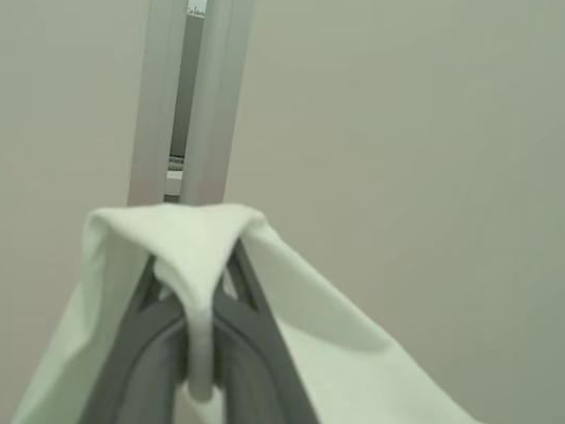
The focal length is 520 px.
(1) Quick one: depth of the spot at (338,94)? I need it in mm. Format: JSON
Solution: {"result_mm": 486}
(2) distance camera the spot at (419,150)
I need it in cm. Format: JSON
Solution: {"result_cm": 54.4}
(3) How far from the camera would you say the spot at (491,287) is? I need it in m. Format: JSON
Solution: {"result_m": 0.633}
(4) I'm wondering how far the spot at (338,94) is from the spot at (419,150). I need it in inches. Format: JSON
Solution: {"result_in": 4.4}
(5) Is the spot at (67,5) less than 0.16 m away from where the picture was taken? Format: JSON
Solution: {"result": false}
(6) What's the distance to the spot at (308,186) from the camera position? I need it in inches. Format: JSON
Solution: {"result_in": 19.2}
